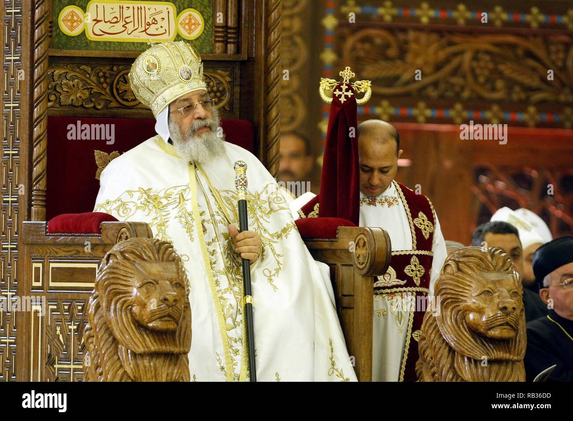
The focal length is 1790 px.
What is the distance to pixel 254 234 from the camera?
8.72 metres

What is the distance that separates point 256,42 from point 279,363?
2785mm

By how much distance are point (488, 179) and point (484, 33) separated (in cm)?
159

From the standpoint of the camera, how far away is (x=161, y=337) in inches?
245

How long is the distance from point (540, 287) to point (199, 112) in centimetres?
212

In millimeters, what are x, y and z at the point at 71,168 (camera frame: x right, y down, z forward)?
(-1158, -227, 9664)

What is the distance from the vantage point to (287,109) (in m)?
18.2

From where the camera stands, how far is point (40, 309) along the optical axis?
309 inches

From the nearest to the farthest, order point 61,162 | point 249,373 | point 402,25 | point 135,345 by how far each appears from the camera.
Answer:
point 135,345, point 249,373, point 61,162, point 402,25

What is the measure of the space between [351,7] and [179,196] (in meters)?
9.86

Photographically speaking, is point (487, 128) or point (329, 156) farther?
point (487, 128)

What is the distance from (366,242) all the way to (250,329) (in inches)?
27.1

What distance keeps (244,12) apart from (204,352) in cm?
307

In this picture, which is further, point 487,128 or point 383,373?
point 487,128

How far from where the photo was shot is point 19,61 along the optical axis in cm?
849

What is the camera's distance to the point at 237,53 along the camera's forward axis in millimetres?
10422

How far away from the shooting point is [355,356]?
329 inches

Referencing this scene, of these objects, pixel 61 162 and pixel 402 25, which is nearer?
pixel 61 162

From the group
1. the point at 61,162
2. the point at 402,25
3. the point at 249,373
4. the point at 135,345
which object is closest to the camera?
the point at 135,345

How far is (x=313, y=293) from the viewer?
28.1 ft

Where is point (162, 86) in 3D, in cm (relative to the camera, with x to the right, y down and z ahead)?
(-65, -66, 944)

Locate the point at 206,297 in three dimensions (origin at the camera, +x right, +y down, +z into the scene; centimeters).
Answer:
(-38, 41, 836)

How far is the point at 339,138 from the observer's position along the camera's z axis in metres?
9.53
